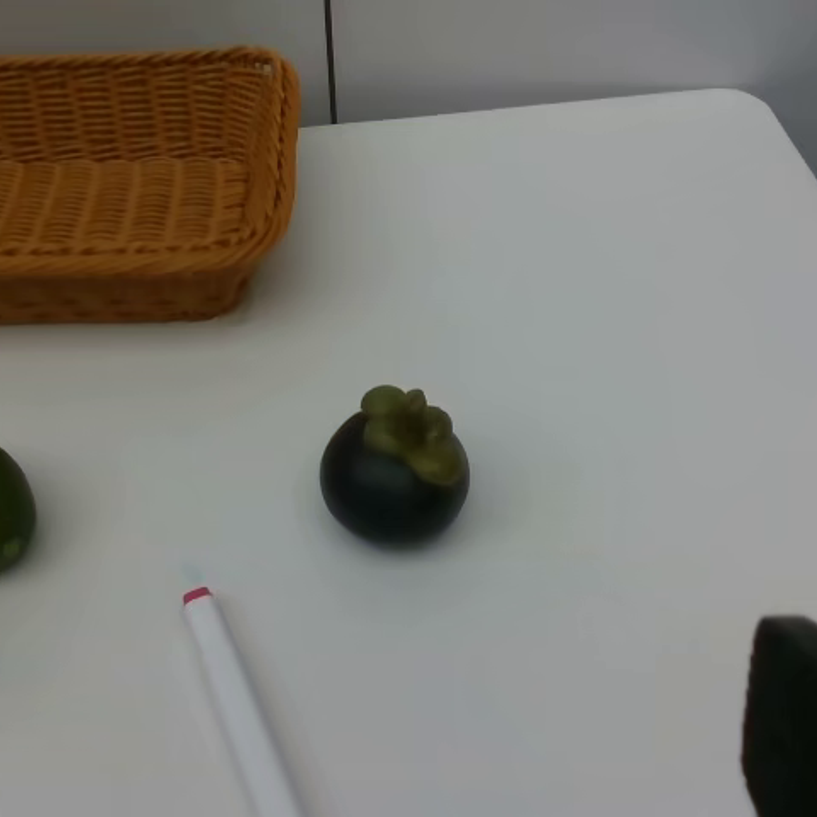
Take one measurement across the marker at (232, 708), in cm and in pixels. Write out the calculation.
True size ≈ 1.7 cm
Edge pixels: (217, 715), (259, 698)
Size in the image = √((259 - 217)² + (715 - 698)²) = 45 px
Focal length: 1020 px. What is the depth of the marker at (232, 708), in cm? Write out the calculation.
Distance from the camera = focal length · true size / size in the image = 1020 · 1.7 / 45 = 38.5 cm
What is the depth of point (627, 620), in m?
0.409
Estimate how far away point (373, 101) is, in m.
0.659
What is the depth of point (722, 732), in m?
0.377
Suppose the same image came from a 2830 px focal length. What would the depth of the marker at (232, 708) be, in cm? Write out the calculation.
Distance from the camera = focal length · true size / size in the image = 2830 · 1.7 / 45 = 106.9 cm
